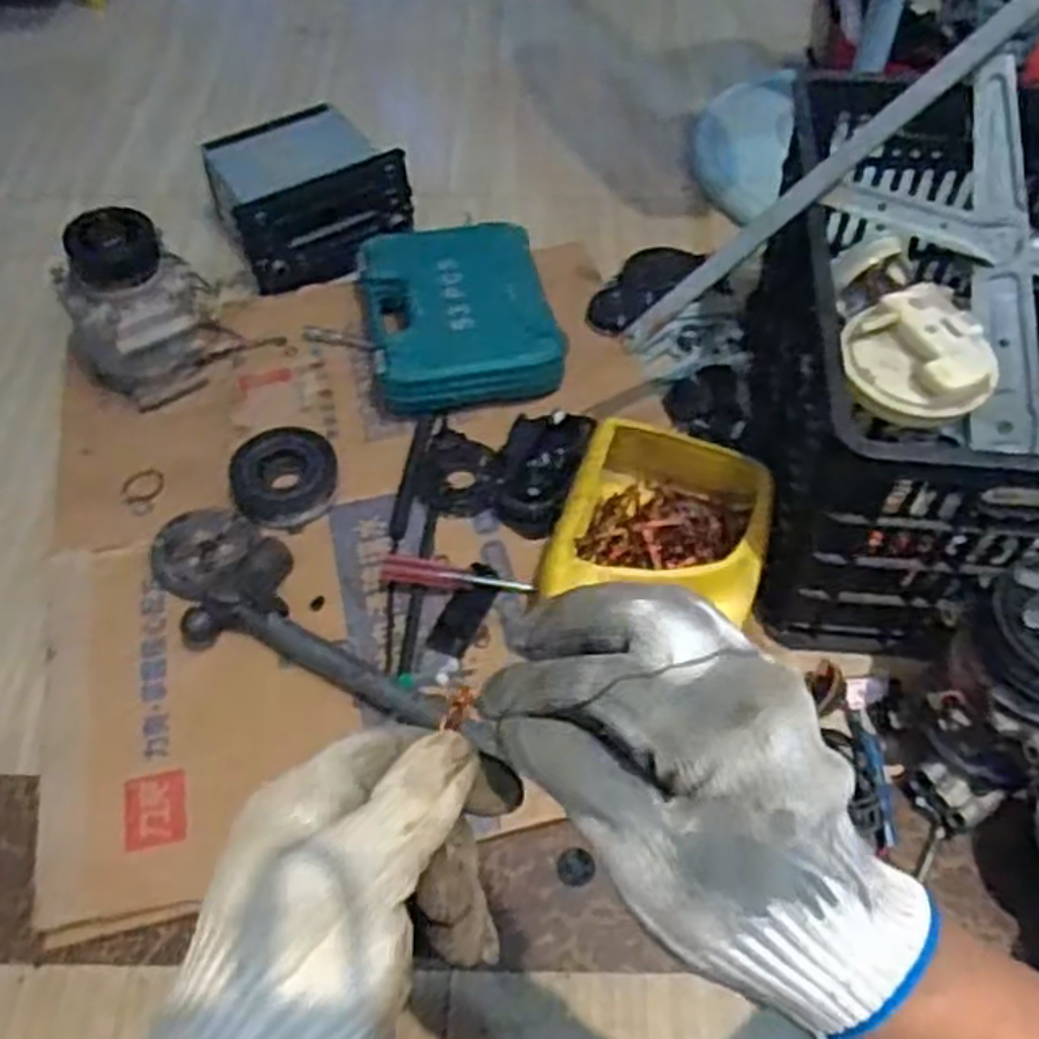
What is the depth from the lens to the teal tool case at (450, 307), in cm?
109.0
